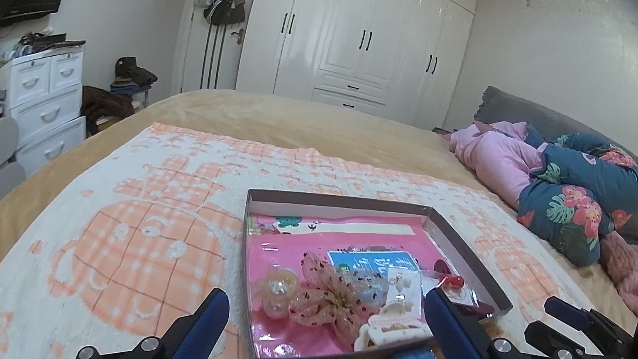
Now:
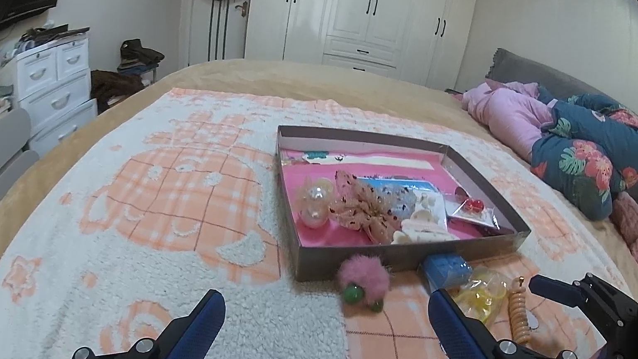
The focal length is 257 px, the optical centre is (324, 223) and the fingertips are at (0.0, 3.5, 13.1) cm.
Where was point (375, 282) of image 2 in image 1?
out of view
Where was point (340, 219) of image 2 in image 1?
[301, 318]
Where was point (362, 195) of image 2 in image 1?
[329, 285]
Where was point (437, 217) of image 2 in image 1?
[410, 303]
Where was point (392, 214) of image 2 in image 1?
[361, 304]
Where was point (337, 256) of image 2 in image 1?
out of view
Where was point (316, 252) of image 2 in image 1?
out of view
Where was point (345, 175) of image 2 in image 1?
[312, 260]
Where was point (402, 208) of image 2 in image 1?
[372, 297]
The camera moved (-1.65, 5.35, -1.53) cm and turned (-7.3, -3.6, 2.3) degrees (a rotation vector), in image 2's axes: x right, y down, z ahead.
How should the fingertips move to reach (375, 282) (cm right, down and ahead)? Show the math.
Match in image 1: out of view, so can't triangulate
Depth ≈ 17.2 cm
Right of the camera = (x − centre x) × depth / focal length = (375 − 324) × 17.2 / 257 = 3.4 cm
Down from the camera = (y − centre y) × depth / focal length = (282 − 223) × 17.2 / 257 = 3.9 cm
From the fingertips = (right, down, depth) − fingertips = (3.4, 3.9, 17.2) − (0.0, 3.5, 13.1) = (3.4, 0.4, 4.1) cm
Between the fingers? no
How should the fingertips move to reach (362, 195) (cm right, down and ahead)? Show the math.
Match in image 1: (329, 285)
Lens distortion: small
With the camera's turn undone = (329, 285) rotated by (7.3, 3.6, -2.3) degrees = (347, 251)
Parallax in y = 251 − 195 = 56 px
Pixels from centre = 251 − 223 = 28 px
Depth = (focal length × move down − pixels from centre × move ahead) / parallax = (257 × 5.35 − 28 × (-1.53)) / 56 = (1374.95 − (-42.84)) / 56 = 1417.79 / 56 = 25.3 cm
Right of the camera = (x − centre x) × depth / focal length = (362 − 324) × 25.3 / 257 = 3.7 cm
Down from the camera = (y − centre y) × depth / focal length = (195 − 223) × 25.3 / 257 = -2.8 cm
From the fingertips = (right, down, depth) − fingertips = (3.7, -2.8, 25.3) − (0.0, 3.5, 13.1) = (3.7, -6.3, 12.2) cm
Between the fingers? no
